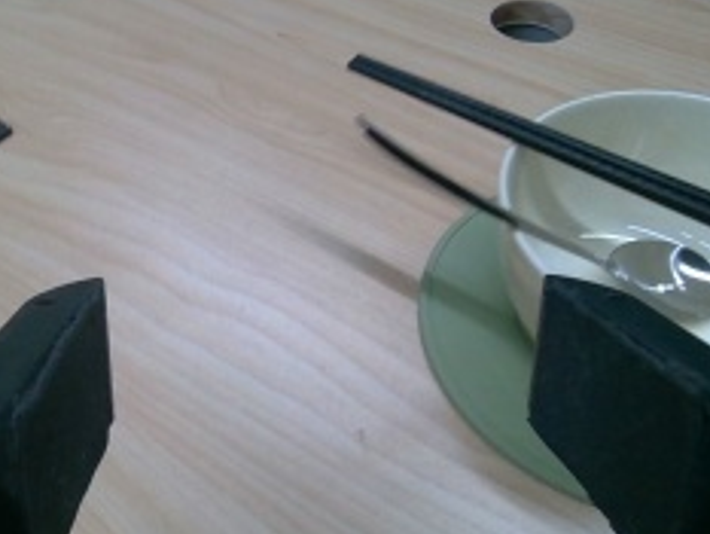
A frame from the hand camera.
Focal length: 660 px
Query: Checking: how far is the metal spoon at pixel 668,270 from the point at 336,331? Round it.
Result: Looks like 13 cm.
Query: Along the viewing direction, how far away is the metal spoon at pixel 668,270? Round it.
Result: Its depth is about 26 cm.
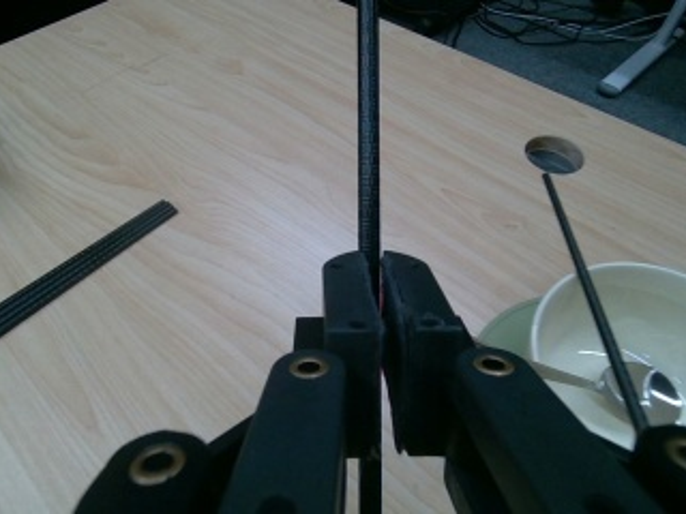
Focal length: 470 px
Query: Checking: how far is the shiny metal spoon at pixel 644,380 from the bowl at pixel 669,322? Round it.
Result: Looks like 4 cm.
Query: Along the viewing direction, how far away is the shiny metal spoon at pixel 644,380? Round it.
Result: Its depth is about 25 cm.
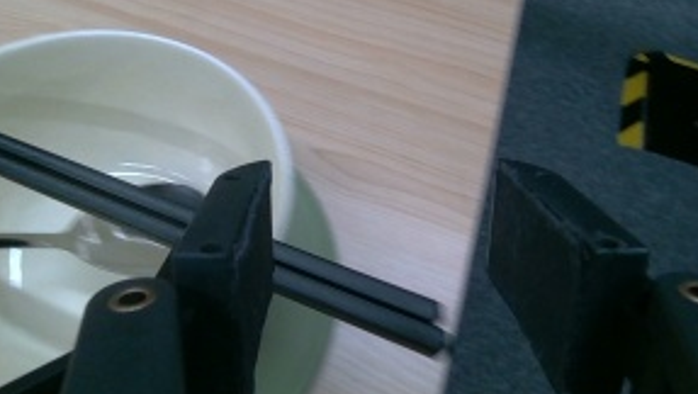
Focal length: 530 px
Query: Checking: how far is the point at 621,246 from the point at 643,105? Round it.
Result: Looks like 134 cm.
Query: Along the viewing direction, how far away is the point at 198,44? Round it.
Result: Its depth is about 27 cm.
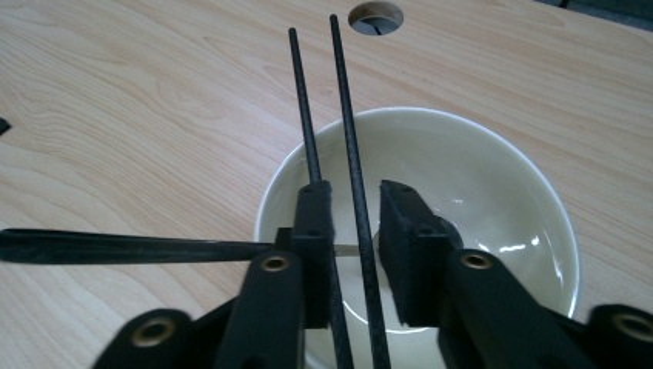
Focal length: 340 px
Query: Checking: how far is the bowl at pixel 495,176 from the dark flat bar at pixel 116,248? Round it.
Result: Looks like 15 cm.
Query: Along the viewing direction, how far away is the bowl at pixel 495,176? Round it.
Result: Its depth is about 15 cm.
